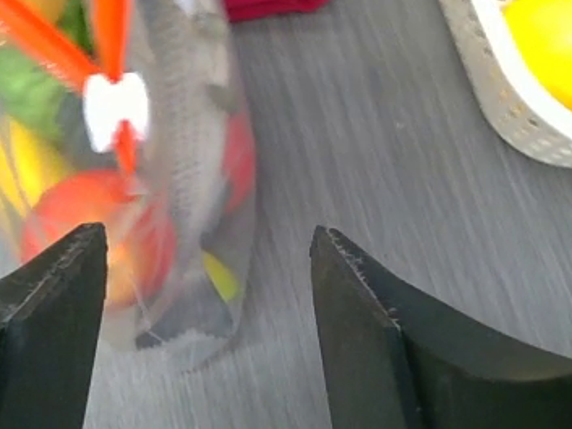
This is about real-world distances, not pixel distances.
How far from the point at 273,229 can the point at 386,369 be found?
0.286 meters

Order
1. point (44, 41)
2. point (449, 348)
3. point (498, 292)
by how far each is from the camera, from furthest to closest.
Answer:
point (498, 292) > point (44, 41) > point (449, 348)

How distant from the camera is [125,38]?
0.444 feet

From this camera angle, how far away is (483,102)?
38.4 cm

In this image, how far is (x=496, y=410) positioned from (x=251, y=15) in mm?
374

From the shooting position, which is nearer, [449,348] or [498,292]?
[449,348]

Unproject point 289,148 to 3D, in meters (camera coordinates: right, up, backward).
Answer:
(0.001, 0.040, -0.384)

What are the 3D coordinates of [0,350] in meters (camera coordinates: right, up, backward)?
(-0.036, -0.017, -0.078)

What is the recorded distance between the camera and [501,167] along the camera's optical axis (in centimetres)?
39.1

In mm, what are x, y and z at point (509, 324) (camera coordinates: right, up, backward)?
(122, -60, -368)

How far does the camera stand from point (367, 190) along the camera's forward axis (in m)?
0.381

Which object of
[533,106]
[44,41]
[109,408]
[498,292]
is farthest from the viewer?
[498,292]

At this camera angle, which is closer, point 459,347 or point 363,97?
point 459,347

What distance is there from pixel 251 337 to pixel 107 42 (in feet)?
0.807

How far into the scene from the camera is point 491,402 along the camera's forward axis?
0.055 m

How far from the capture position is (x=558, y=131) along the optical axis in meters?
0.306

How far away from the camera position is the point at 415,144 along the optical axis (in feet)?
1.281

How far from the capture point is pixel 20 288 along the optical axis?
100 millimetres

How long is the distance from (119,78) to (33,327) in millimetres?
57

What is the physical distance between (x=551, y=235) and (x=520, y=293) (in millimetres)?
40

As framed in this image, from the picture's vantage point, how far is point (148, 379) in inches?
13.55

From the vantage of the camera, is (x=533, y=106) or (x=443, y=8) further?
(x=443, y=8)
